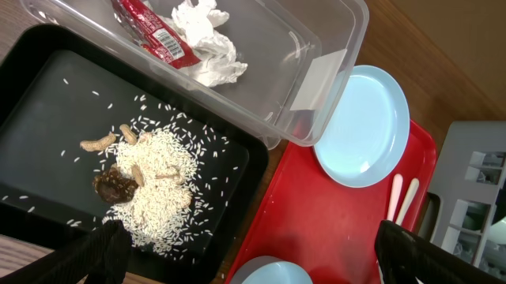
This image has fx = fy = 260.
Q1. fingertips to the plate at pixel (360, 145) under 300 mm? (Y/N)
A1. N.

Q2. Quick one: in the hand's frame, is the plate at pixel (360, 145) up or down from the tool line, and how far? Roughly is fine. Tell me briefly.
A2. It's 113 mm down.

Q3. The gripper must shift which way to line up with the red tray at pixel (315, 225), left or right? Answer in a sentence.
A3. Relative to my fingers, the red tray is on my right.

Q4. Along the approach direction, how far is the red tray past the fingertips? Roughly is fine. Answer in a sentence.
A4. Measured along the approach axis, the fingertips are short of the red tray by 222 mm.

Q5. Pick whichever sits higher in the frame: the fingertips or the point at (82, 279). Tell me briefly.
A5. The fingertips are higher in the frame.

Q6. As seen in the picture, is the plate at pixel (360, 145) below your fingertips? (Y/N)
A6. N.

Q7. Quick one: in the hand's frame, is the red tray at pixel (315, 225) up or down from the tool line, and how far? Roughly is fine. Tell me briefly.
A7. The gripper should go 210 mm down.

